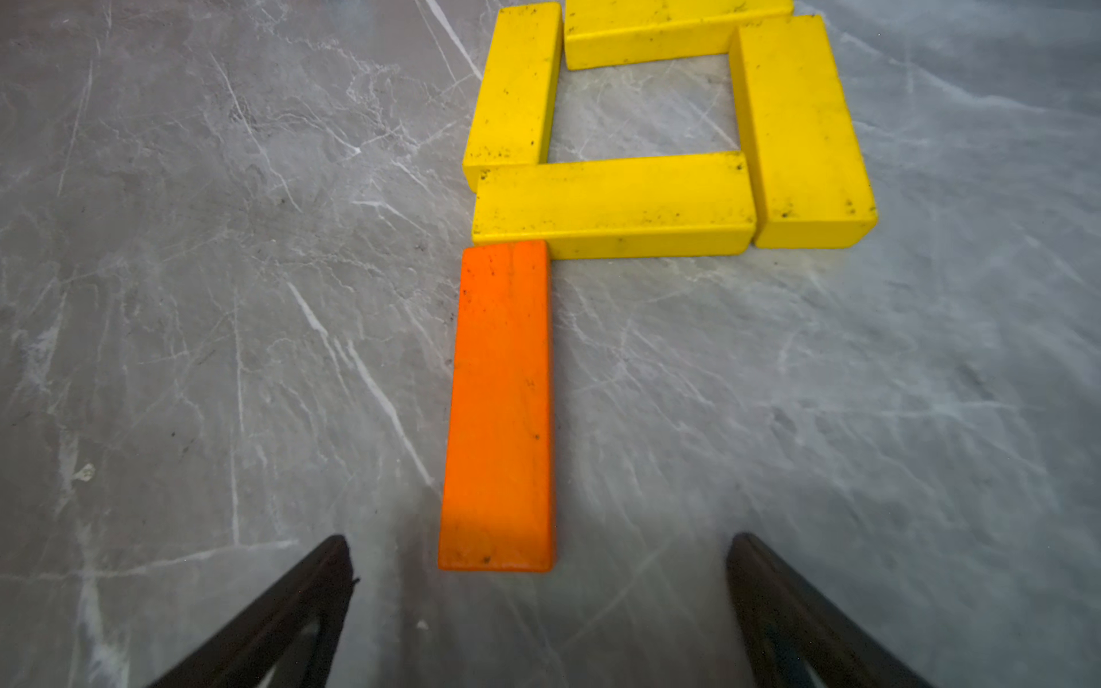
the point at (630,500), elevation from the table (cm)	0.0
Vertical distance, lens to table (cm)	11.8
